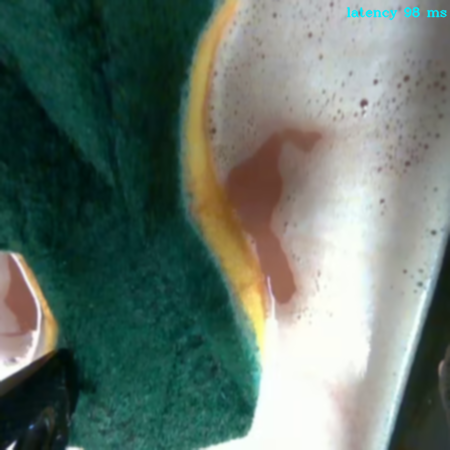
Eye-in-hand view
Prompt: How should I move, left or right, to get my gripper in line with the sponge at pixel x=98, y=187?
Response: Left

